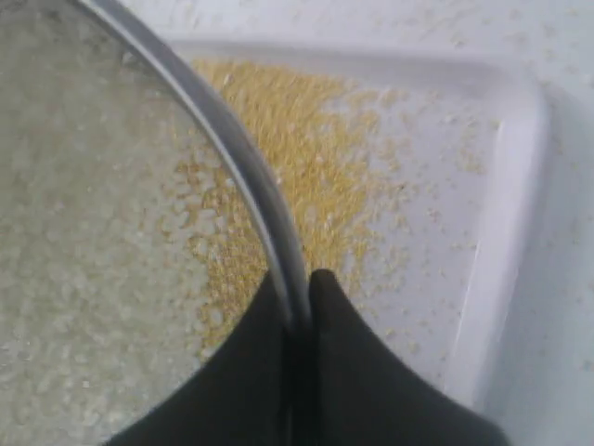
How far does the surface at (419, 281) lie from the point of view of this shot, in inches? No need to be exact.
8 in

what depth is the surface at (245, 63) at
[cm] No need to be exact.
22 cm

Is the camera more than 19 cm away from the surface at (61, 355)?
no

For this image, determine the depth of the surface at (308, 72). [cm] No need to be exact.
22 cm

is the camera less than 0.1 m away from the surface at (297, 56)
no

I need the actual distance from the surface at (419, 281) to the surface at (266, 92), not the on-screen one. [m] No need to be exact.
0.11 m

